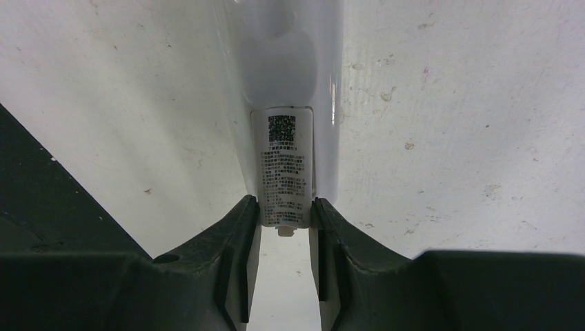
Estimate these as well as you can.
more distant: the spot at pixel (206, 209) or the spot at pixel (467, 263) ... spot at pixel (206, 209)
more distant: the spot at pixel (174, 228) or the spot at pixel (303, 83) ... spot at pixel (174, 228)
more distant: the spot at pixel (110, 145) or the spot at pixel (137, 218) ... spot at pixel (137, 218)
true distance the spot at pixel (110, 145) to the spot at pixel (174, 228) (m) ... 0.082
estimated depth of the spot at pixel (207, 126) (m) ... 0.149
